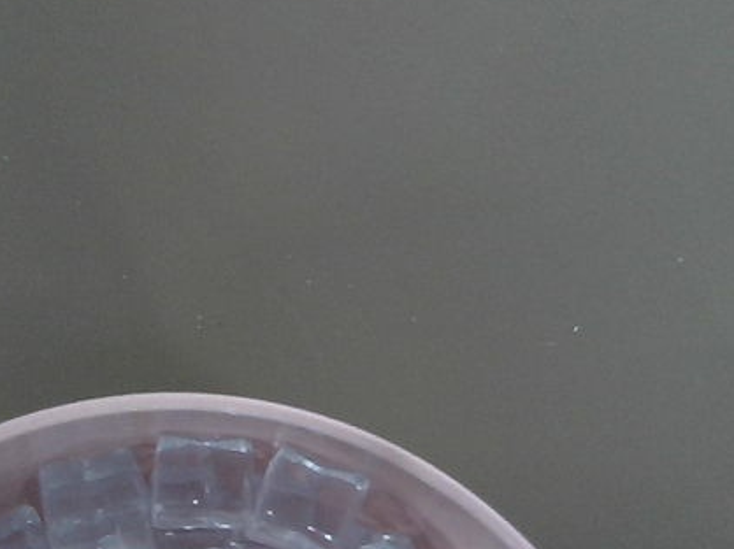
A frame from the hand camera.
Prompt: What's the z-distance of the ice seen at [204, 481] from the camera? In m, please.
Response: In this image, the depth of the ice seen at [204, 481] is roughly 0.21m.

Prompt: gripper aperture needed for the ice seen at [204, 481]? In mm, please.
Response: The ice seen at [204, 481] measures 26mm across.

